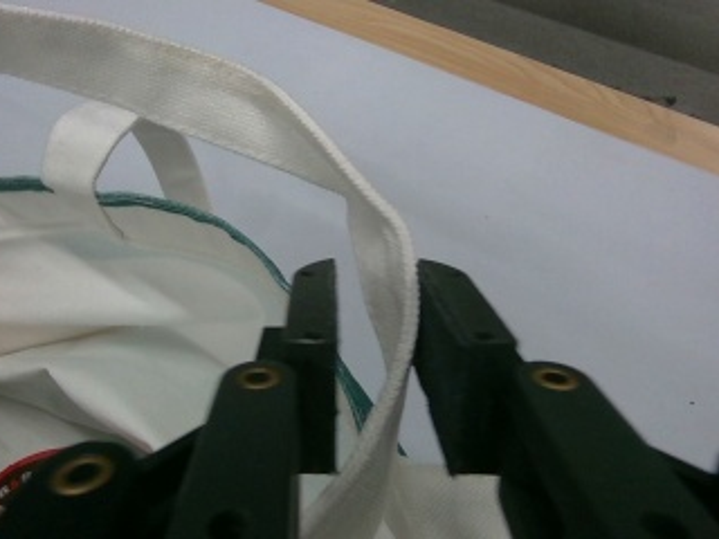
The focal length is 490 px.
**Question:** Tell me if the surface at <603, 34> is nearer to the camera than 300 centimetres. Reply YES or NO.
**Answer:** YES

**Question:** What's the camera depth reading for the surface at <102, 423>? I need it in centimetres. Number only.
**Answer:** 21.1

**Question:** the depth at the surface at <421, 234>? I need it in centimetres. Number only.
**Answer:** 30.4

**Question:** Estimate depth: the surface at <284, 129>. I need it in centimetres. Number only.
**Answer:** 11.3

